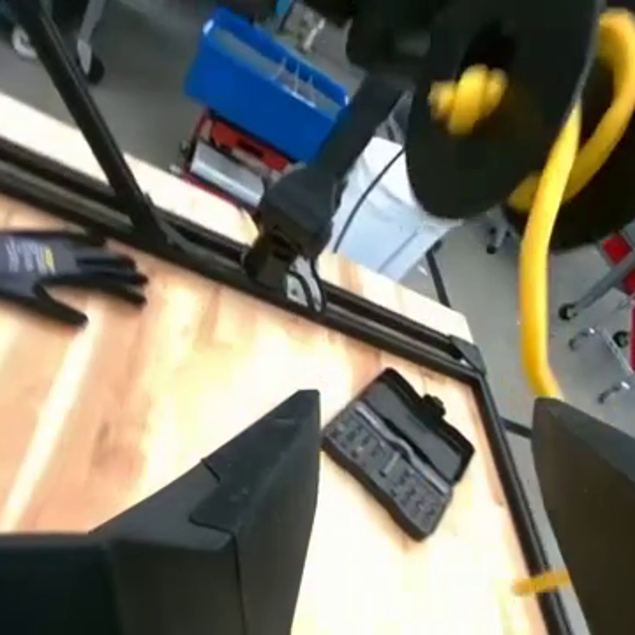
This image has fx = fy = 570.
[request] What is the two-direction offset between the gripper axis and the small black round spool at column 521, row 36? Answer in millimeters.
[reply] right: 20 millimeters, up: 70 millimeters
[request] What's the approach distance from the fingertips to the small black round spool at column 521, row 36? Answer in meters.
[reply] 0.038 meters
